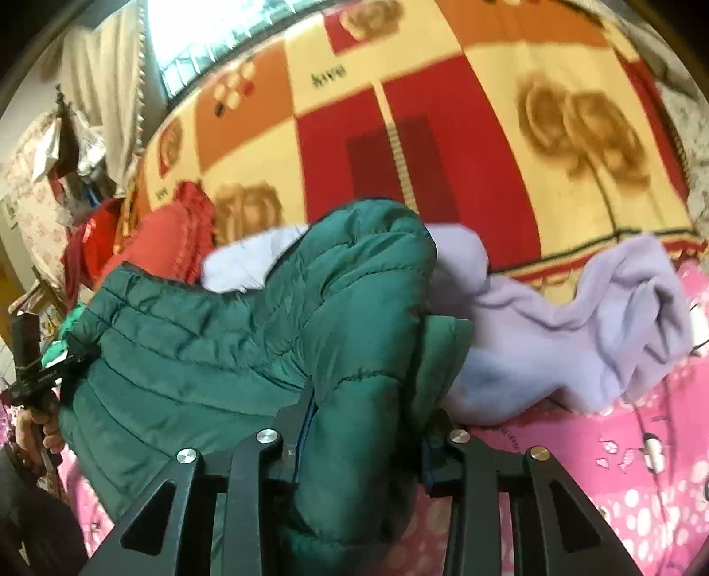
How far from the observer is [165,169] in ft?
1.615

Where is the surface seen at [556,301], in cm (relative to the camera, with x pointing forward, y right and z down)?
(24.1, 21.8, -1.3)

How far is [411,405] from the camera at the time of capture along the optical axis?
86 mm

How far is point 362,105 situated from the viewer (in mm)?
288

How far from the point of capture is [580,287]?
0.667 feet

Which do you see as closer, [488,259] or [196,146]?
[488,259]

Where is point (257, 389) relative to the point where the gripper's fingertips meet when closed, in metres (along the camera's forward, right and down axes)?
(0.050, -0.071, 0.017)

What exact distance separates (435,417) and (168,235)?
0.559 meters

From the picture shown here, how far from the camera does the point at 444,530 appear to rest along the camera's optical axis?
0.129m

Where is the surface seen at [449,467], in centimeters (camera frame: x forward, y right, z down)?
(6.9, 2.7, 4.5)

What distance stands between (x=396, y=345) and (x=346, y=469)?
41mm

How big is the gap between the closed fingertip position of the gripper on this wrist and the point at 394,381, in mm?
50

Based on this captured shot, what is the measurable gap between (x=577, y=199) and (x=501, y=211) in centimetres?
9.7

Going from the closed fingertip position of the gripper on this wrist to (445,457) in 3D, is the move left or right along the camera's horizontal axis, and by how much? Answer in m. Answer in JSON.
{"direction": "right", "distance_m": 0.026}

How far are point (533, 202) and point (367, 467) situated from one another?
11.63 inches

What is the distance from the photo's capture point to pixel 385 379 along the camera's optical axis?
0.082m

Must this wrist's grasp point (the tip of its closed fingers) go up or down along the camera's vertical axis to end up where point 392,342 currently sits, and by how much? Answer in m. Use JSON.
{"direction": "up", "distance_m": 0.027}

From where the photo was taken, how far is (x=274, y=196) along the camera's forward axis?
0.372 meters

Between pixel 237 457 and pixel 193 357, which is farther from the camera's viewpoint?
pixel 193 357

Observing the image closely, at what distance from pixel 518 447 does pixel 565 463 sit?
4.3cm

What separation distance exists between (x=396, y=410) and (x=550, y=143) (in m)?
0.327

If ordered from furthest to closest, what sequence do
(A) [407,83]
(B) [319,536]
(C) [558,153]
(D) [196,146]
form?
1. (D) [196,146]
2. (A) [407,83]
3. (C) [558,153]
4. (B) [319,536]

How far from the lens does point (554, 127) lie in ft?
0.646

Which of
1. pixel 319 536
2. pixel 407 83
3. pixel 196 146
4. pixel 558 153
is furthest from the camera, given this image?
pixel 196 146

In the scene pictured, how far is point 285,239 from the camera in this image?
332 mm

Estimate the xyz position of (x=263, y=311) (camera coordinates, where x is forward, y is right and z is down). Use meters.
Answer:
(0.212, -0.075, -0.001)

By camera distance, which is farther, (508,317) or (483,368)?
(508,317)
